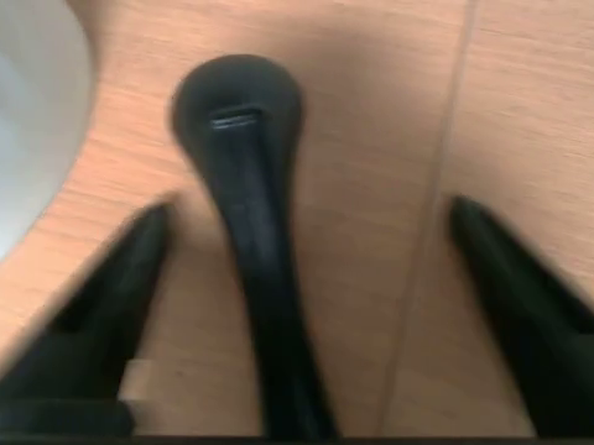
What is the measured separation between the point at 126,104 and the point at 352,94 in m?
0.09

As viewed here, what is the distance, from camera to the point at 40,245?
14.2cm

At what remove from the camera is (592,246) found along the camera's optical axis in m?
0.14

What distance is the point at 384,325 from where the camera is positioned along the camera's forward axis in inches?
5.18

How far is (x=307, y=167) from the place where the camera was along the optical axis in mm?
147

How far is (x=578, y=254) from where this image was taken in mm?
134

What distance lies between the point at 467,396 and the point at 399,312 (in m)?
0.03

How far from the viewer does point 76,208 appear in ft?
0.48

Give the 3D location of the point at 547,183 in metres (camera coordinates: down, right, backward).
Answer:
(-0.013, 0.086, -0.142)

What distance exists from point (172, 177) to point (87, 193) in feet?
0.11

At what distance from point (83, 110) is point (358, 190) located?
109mm

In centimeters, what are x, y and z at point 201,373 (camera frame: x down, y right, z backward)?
(4.9, -3.1, -12.9)

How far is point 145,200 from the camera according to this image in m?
0.14

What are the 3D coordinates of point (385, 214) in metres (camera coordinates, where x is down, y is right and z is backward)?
(-0.003, 0.030, -0.141)

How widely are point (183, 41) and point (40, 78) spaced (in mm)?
58

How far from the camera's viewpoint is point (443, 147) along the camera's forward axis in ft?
0.48

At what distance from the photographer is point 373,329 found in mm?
131

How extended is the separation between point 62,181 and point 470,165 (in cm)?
14.9
